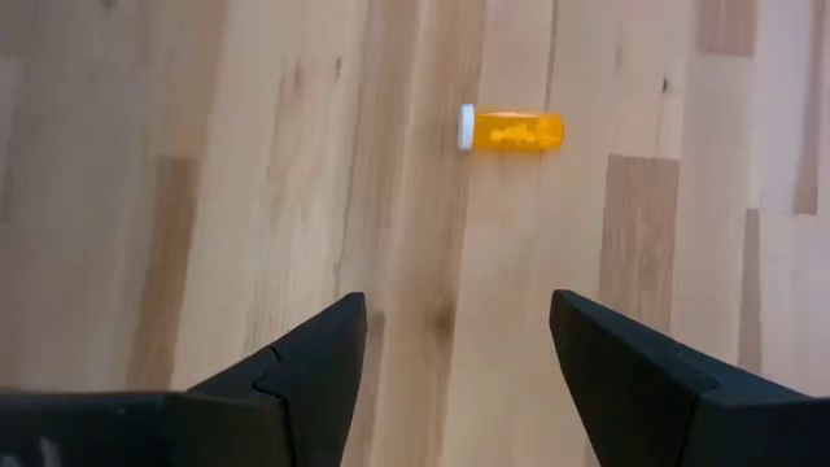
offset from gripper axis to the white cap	right: 19mm, up: 41mm
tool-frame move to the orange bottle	right: 47mm, up: 29mm, forward: 166mm
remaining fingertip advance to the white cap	170mm
